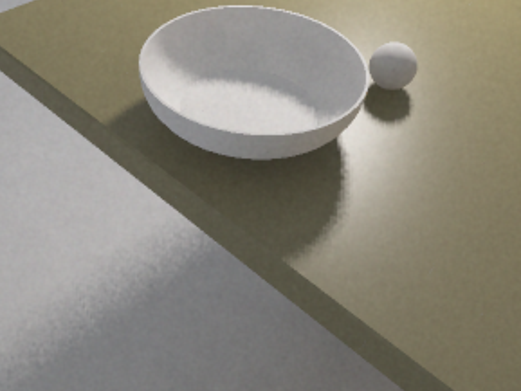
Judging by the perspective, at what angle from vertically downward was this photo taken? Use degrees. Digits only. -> 46
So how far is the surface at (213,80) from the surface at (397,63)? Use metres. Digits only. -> 0.151
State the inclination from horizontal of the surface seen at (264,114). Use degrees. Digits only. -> 0
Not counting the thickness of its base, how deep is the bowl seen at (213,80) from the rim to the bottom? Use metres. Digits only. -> 0.043
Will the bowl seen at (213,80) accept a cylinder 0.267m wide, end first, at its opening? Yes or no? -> No
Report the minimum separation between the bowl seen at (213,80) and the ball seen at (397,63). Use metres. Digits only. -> 0.031
